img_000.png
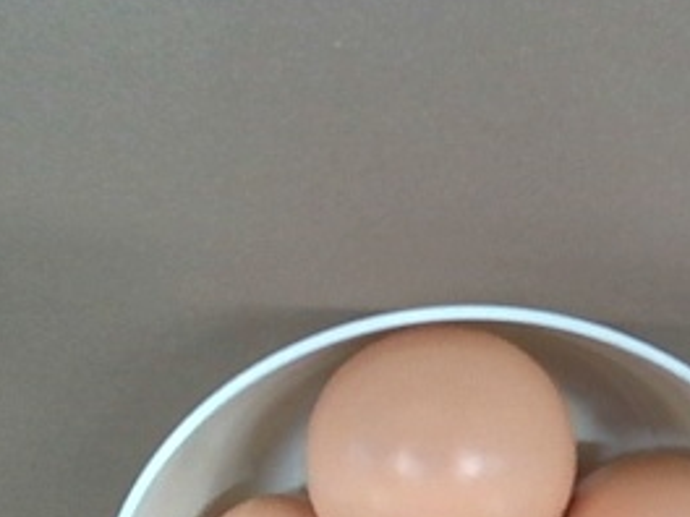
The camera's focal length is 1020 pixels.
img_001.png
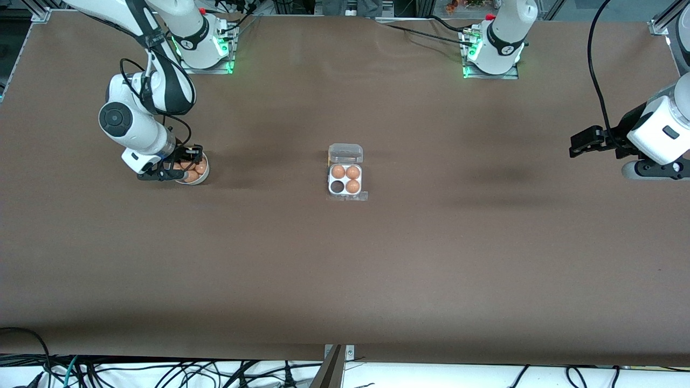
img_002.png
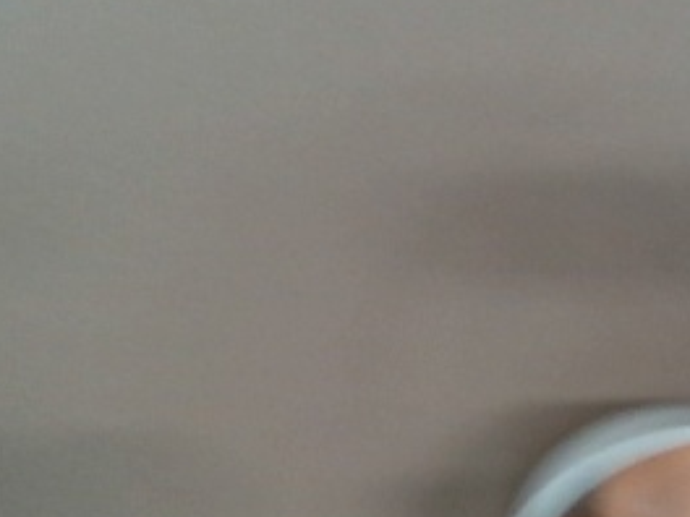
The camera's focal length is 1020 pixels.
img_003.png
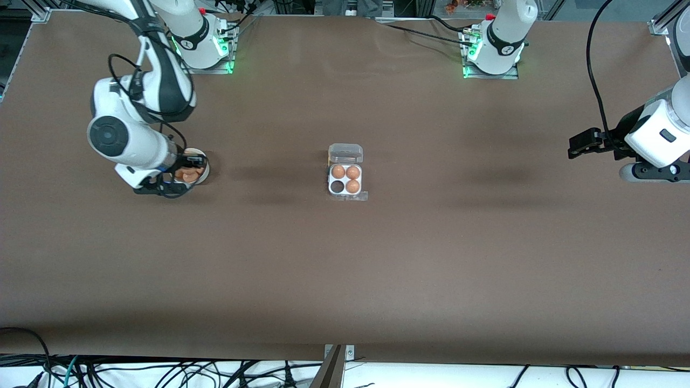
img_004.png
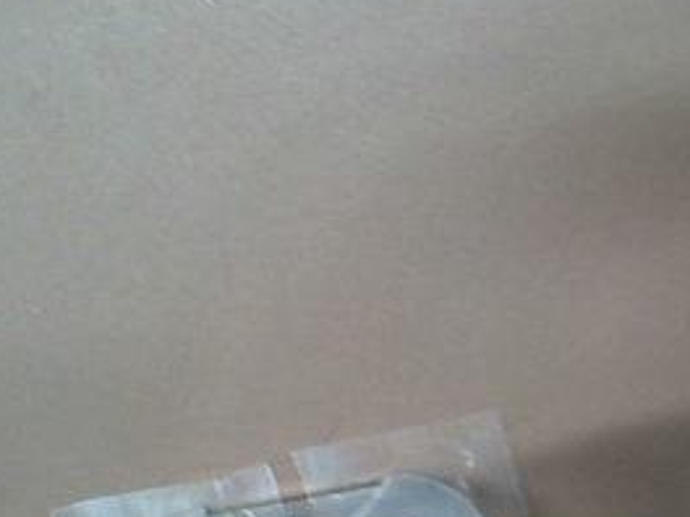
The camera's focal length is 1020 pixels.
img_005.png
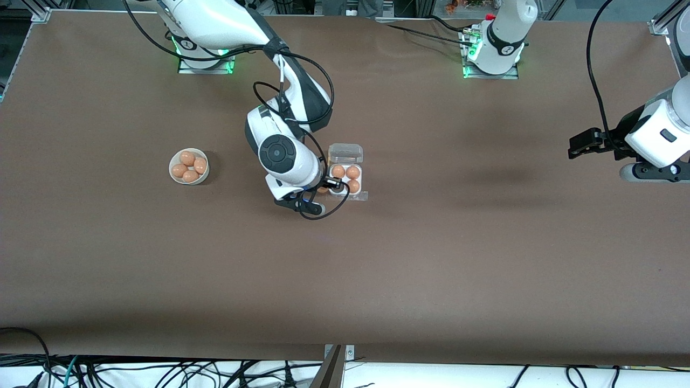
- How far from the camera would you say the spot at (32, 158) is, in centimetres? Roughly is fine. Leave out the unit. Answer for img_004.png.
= 27
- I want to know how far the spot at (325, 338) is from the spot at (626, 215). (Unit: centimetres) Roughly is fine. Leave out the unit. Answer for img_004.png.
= 8
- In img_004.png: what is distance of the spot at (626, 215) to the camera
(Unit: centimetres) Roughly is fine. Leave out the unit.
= 23
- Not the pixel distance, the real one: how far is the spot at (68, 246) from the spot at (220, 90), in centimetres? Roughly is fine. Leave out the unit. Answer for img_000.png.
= 4
